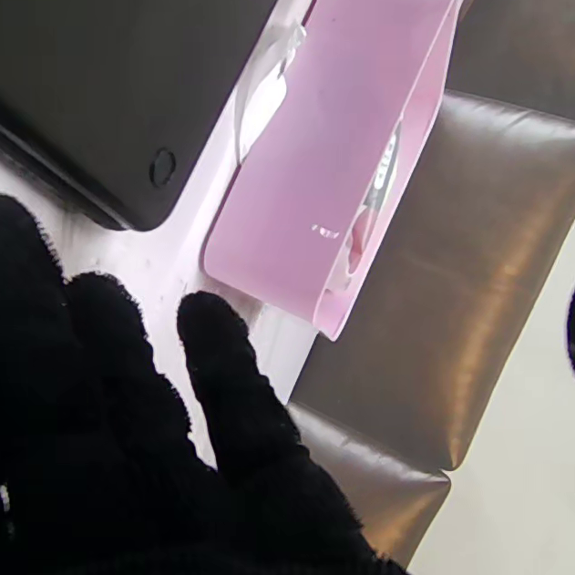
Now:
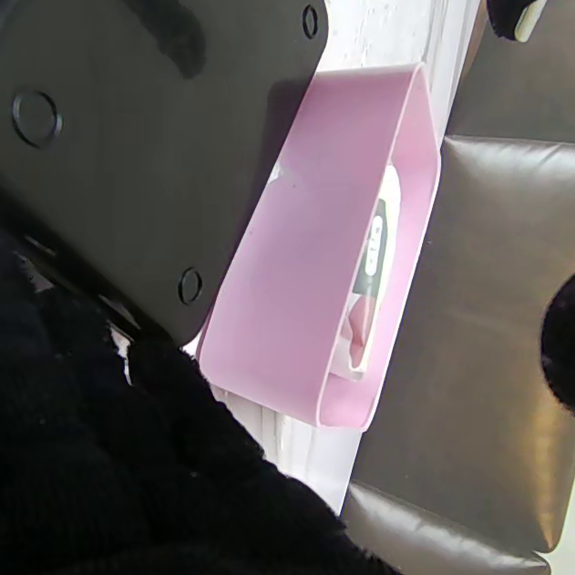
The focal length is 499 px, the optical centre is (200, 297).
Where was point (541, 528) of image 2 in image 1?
[450, 450]
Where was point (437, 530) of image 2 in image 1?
[361, 447]
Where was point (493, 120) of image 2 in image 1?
[476, 76]
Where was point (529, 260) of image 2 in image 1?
[482, 216]
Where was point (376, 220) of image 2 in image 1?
[393, 138]
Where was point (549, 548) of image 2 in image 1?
[453, 467]
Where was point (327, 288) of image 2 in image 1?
[339, 197]
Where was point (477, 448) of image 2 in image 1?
[407, 379]
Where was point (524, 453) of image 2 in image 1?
[446, 386]
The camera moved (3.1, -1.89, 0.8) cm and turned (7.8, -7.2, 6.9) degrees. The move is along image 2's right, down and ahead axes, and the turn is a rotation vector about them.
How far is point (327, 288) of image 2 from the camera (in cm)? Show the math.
Match in image 1: (339, 197)
Lens distortion: small
Corrected for the turn = (339, 197) rotated by (-7.8, 7.2, -6.9) degrees = (396, 243)
Disparity in x = 396 − 327 = 69 px
Pixels from centre = 396 − 200 = 196 px
Depth = (focal length × move right − pixels from centre × move ahead) / disparity = (499 × 3.1 − 196 × 0.8) / 69 = (1546.9 − 156.8) / 69 = 1390.1 / 69 = 20.1 cm
